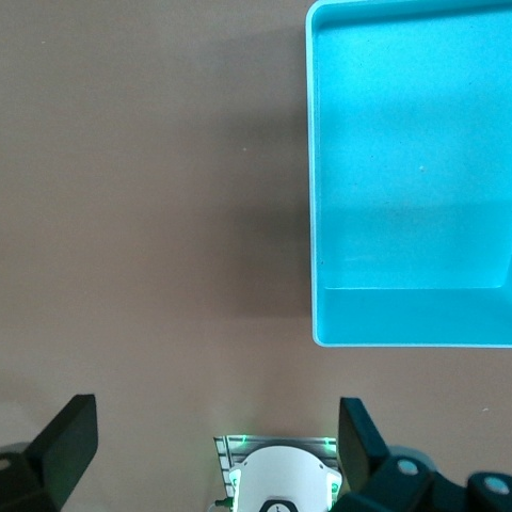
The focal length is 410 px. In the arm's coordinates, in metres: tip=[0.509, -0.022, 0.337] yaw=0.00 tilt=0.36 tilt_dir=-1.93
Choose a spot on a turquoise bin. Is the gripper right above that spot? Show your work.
Turquoise bin: at (449, 106)
Going straight down, the gripper lands at: (274, 180)
Gap right in the picture ≈ 0.174 m
Gap up in the picture ≈ 0.082 m
Picture right, in the arm's axes = (cos(yaw), sin(yaw)) = (cos(0.00), sin(0.00)) = (1.000, 0.000)
Picture up, in the arm's axes = (-sin(yaw), cos(yaw)) = (0.000, 1.000)
Move = gap right × picture right + gap up × picture up = 0.174 × (1.000, 0.000) + 0.082 × (0.000, 1.000) = (0.174, 0.082) m
Goal = tip + move = (0.509, -0.022) + (0.174, 0.082) = (0.683, 0.060) m
Distance to move = √(0.174² + 0.082²) = 0.192 m
Lined up (within 0.02 m)? 0.192 ≥ 0.02, so no
